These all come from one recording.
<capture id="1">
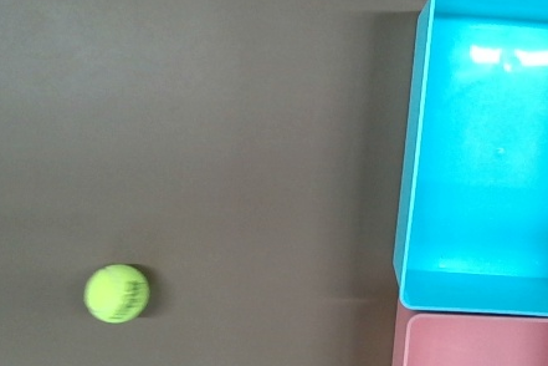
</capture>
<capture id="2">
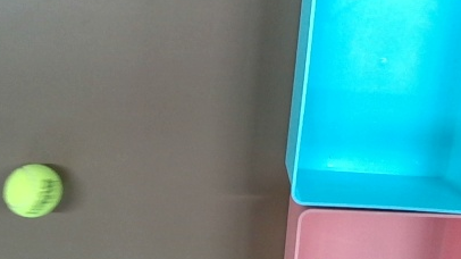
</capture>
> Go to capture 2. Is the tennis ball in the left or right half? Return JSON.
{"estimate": "left"}
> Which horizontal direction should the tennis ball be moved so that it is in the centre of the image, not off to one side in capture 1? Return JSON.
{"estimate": "right"}
